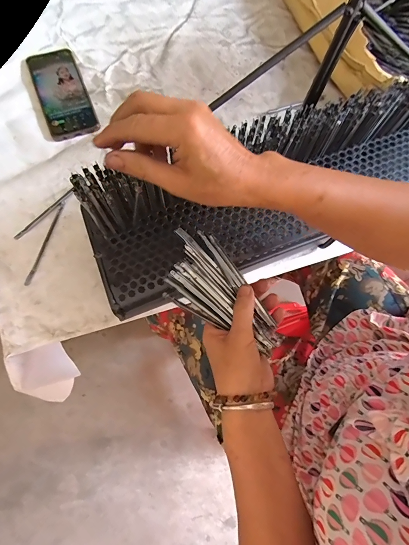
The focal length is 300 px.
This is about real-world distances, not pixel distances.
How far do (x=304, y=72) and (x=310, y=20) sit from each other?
88 mm

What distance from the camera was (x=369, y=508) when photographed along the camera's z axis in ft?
0.668

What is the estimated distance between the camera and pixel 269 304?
32.5 centimetres

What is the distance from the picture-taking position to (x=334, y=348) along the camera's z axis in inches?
18.62

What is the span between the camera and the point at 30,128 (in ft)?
1.533

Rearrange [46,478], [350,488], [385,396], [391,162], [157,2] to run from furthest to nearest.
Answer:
[46,478], [157,2], [391,162], [385,396], [350,488]

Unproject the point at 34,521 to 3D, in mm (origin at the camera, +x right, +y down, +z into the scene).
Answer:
(-470, 691, 820)

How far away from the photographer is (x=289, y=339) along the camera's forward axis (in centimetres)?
50.1

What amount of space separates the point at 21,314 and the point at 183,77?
0.472 meters

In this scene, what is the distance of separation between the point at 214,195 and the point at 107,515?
99.4 centimetres

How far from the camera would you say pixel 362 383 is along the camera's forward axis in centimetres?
36.0

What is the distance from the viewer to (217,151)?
22.2 cm

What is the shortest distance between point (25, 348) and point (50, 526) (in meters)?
0.773

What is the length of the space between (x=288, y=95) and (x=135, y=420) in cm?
93.1

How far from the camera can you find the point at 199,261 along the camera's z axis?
1.095ft

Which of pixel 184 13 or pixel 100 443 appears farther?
pixel 100 443

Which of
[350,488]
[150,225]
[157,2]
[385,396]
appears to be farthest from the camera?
[157,2]

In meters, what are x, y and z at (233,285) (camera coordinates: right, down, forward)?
(0.033, 0.015, 0.327)

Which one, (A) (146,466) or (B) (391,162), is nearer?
(B) (391,162)

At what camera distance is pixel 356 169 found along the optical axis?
39.9 centimetres

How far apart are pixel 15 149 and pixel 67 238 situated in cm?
17.5

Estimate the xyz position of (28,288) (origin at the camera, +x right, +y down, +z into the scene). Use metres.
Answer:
(-0.235, 0.022, 0.396)
